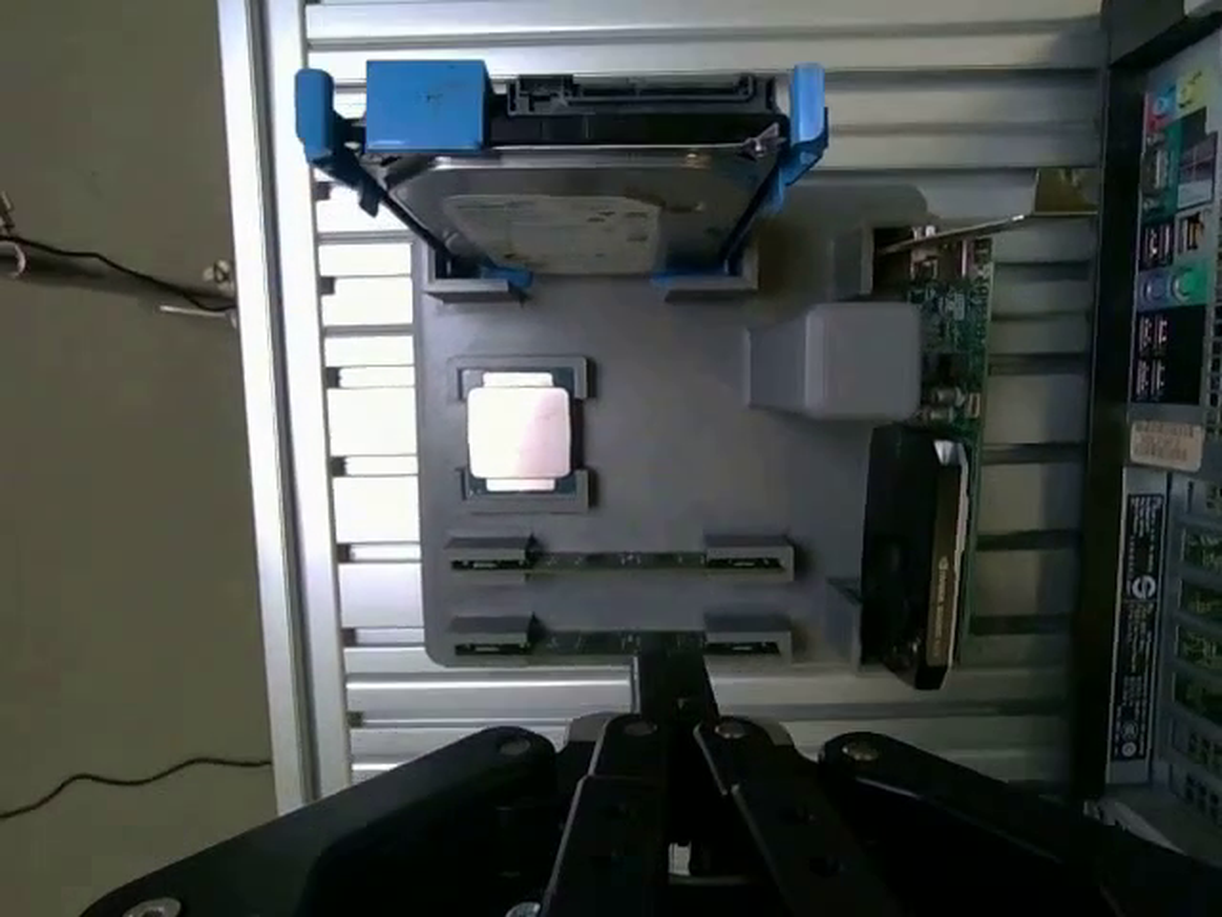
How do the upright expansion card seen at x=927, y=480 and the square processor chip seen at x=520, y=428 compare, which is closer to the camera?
upright expansion card

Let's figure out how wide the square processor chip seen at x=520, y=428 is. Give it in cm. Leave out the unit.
4.3

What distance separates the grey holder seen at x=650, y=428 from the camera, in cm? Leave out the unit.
32.7

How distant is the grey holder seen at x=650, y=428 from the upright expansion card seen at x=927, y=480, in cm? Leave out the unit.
11.7

